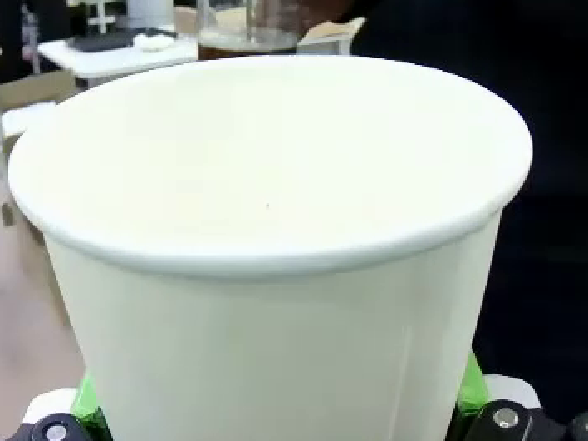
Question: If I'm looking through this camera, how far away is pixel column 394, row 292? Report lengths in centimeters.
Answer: ~7.2 cm

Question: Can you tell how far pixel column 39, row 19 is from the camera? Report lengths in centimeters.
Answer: ~384.6 cm

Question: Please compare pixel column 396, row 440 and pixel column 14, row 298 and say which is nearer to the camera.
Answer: Pixel column 396, row 440

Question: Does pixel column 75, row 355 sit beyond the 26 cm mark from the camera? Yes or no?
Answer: Yes

